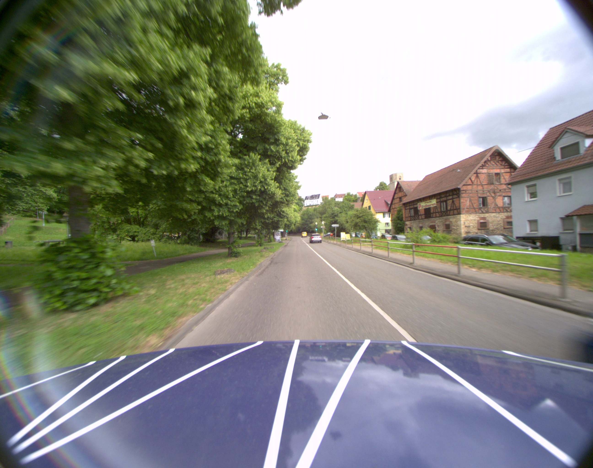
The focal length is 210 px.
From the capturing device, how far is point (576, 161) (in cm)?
1437

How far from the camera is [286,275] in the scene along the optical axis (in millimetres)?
8423

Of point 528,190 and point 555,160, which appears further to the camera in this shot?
point 528,190

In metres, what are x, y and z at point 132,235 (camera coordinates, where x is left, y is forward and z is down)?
(20.22, 25.52, -0.16)

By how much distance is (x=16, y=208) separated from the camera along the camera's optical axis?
1190 centimetres

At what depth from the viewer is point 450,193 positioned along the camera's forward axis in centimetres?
2662

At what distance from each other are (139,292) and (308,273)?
5.71m

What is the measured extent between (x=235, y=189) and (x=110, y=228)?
21.7ft

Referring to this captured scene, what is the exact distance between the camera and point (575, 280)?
5.49m

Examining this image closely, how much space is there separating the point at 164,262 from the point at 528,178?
29.3 meters

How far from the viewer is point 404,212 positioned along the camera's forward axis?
121 ft

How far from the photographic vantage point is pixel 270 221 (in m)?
25.9

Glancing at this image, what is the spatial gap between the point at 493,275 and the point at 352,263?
18.7 ft

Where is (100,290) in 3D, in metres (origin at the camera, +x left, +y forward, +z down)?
(4.10, 4.34, 1.13)

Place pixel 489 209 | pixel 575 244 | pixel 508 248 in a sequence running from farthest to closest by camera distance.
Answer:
pixel 489 209 > pixel 575 244 > pixel 508 248

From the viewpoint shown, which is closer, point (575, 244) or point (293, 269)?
point (293, 269)

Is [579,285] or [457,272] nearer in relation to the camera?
[579,285]

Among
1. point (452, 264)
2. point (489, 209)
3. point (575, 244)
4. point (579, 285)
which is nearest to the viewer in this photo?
point (579, 285)

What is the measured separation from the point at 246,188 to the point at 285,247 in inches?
622

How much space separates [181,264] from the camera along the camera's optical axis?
1272cm

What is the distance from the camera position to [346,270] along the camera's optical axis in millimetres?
9396

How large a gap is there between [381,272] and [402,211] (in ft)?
110

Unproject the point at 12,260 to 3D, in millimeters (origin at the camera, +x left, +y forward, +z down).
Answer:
(20934, 15302, 1786)
